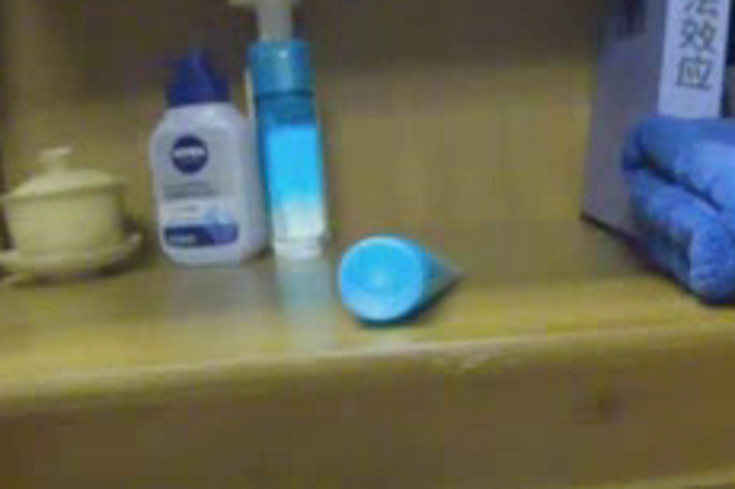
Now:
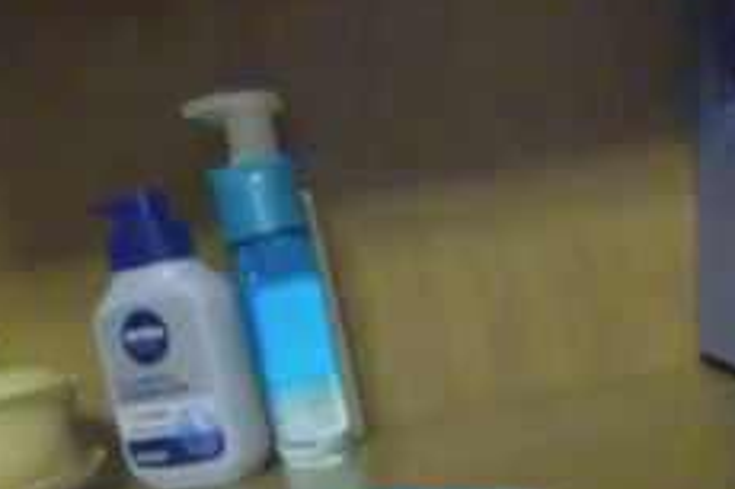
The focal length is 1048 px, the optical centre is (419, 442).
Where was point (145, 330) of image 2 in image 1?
[190, 149]
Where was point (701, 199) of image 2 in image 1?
[594, 102]
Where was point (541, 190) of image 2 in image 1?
[478, 81]
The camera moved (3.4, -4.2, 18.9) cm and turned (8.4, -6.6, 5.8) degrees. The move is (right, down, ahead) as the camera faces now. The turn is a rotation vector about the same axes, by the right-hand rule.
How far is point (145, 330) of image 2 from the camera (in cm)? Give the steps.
In image 1: (190, 149)
Lens distortion: too large to triangulate
Depth ≈ 41.8 cm
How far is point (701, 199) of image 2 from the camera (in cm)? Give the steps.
In image 1: (594, 102)
Lens distortion: too large to triangulate
Depth ≈ 48.0 cm
